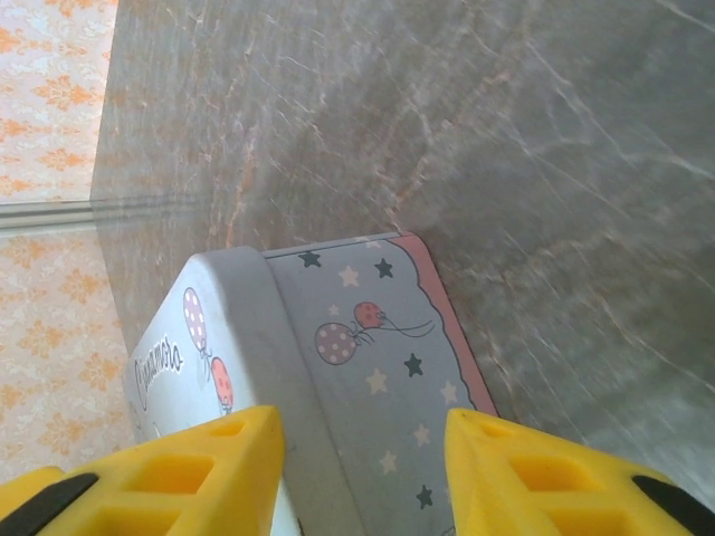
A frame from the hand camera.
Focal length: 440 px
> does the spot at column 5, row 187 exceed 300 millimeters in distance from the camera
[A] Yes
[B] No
[A] Yes
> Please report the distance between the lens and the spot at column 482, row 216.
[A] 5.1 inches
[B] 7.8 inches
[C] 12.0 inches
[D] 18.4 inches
[A] 5.1 inches
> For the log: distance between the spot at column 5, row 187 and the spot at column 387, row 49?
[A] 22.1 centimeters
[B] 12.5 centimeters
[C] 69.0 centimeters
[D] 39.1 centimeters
[C] 69.0 centimeters
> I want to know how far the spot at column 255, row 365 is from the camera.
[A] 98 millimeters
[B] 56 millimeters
[A] 98 millimeters
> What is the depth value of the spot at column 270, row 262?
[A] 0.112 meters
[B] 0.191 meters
[A] 0.112 meters
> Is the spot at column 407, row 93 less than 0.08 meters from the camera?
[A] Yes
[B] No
[B] No
